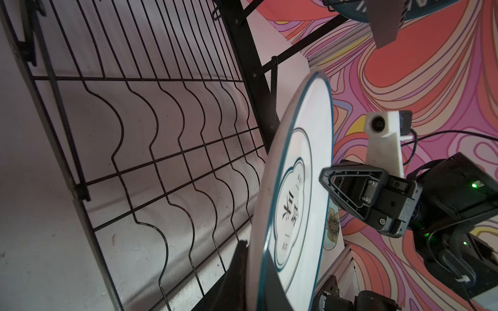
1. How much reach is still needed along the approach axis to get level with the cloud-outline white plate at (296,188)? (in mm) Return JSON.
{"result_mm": 61}
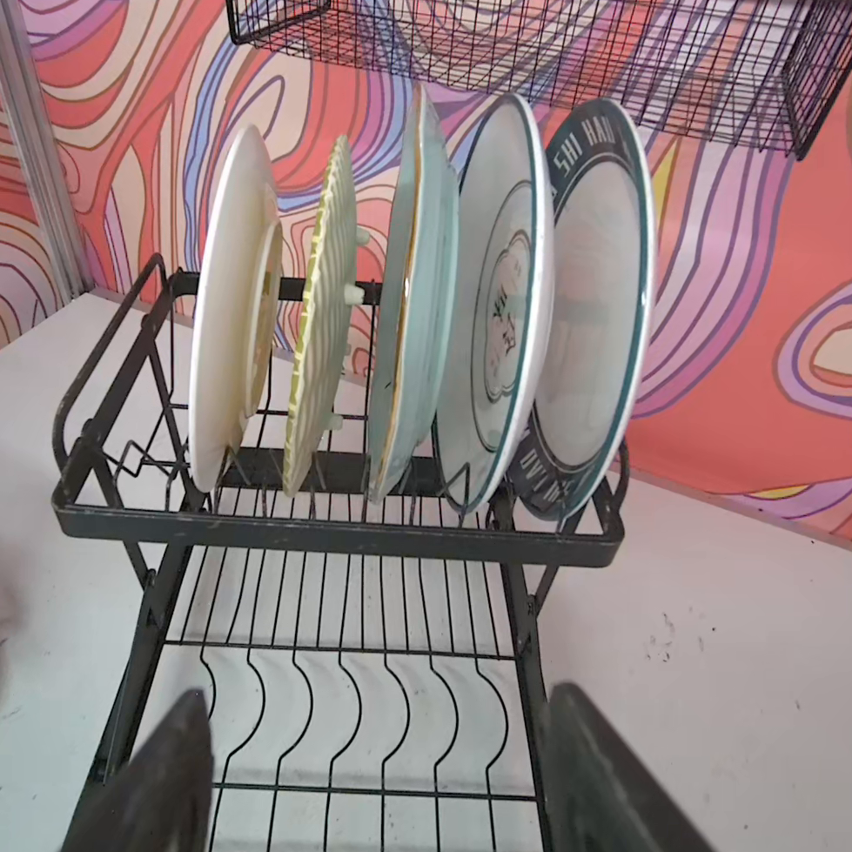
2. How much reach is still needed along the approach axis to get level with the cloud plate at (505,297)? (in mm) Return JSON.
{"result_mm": 238}
